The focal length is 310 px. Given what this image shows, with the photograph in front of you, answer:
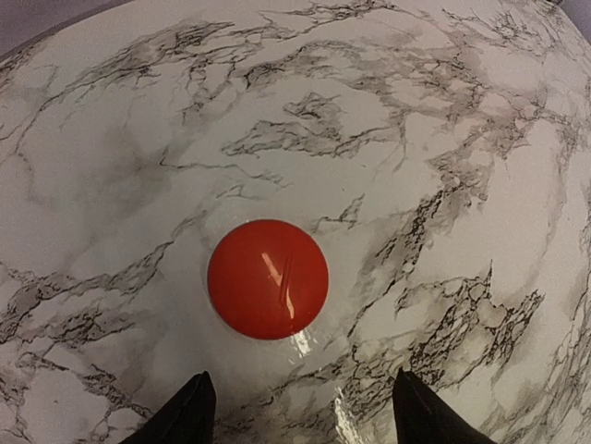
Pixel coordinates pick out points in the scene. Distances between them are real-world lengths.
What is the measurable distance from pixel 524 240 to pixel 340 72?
0.534 feet

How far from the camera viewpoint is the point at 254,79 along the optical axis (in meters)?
0.164

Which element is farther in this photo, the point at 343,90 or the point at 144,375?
the point at 343,90

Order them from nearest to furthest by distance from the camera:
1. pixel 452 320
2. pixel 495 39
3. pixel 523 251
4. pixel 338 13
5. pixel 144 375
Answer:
pixel 144 375, pixel 452 320, pixel 523 251, pixel 338 13, pixel 495 39

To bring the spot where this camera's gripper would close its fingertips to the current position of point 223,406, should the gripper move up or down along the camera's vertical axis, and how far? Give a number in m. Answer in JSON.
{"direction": "down", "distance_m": 0.025}

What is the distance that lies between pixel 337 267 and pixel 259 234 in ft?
0.142

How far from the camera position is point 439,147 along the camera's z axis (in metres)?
0.175

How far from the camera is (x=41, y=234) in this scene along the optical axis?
120 mm

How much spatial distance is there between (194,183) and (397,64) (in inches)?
6.17

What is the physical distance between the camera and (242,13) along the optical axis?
7.01 inches

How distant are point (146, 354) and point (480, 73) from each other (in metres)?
0.299

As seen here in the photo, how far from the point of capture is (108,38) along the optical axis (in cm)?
15.6

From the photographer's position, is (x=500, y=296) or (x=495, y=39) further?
(x=495, y=39)

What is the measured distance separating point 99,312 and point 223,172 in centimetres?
8.9

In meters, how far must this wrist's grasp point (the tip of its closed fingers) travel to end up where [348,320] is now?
0.051

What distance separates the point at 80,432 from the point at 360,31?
0.966 feet

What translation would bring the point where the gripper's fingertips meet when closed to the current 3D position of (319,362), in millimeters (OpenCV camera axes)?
(7, 7, 38)

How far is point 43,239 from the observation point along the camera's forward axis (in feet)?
0.394

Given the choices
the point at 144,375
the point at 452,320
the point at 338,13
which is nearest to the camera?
the point at 144,375

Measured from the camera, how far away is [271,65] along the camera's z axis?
0.169 metres

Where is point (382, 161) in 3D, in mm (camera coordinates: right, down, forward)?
(45, -36, 164)

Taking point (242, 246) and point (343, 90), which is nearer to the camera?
point (242, 246)

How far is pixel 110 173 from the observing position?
13.5 centimetres

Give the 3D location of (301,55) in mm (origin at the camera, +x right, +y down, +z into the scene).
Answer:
(0, -107, 175)

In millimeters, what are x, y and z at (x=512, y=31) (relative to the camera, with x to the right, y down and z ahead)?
(246, -227, 254)

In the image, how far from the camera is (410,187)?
16.3 cm

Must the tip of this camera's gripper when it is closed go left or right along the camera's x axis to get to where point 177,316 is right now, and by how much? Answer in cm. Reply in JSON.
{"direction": "left", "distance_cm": 5.5}
